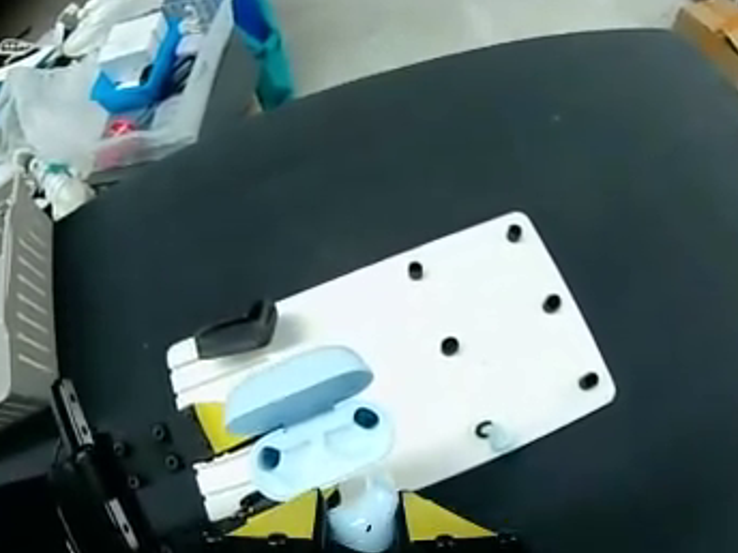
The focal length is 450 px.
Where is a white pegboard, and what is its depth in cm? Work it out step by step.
Location: (528, 374)
Opposite edges: (349, 276), (431, 483)
Size in the image = sqrt((431 - 349)**2 + (483 - 276)**2) = 223 px
Actual size ~ 15.8 cm
Depth = focal length * actual size / size in the image = 450 * 15.8 / 223 = 31.9 cm
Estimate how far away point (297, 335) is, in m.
0.322
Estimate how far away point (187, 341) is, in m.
0.334
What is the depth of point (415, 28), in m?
1.499
